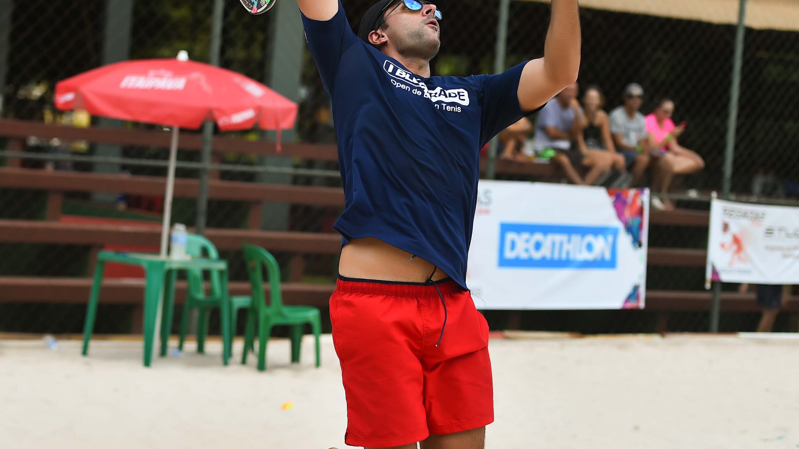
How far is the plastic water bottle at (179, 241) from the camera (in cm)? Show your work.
Endpoints: (178, 223), (178, 259)
Actual size ~ 26.8 cm
Size in pixels = 259 - 223 = 36 px
Focal length ~ 2190 px
Depth = focal length * actual size / size in pixels = 2190 * 26.8 / 36 = 1630.3 cm
